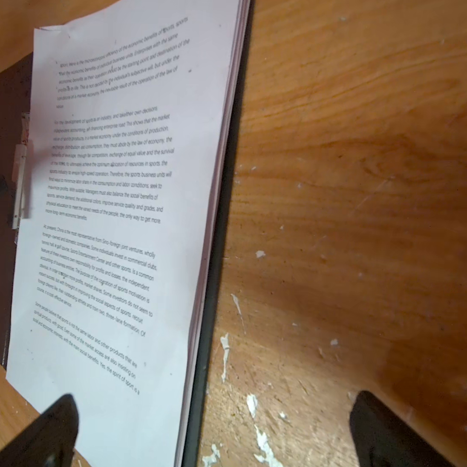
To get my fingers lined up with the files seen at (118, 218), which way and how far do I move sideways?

Left by 6 centimetres.

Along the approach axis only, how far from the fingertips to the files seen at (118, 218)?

12 centimetres.

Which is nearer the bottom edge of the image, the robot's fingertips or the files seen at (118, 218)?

The robot's fingertips.

